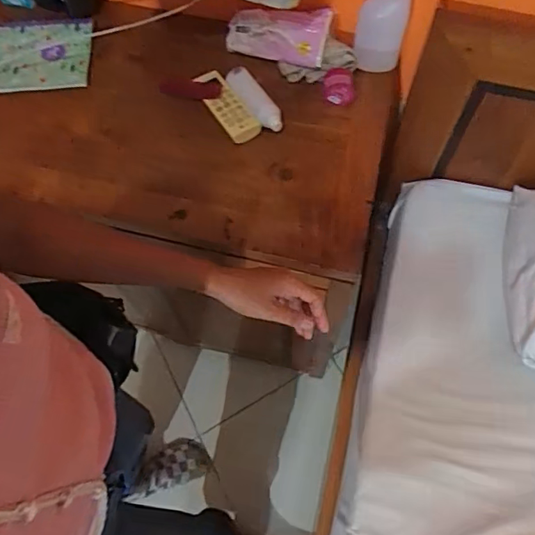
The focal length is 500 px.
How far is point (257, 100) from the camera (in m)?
0.795
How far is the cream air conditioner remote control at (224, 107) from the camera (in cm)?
81.1
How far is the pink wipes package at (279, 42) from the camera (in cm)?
85.8
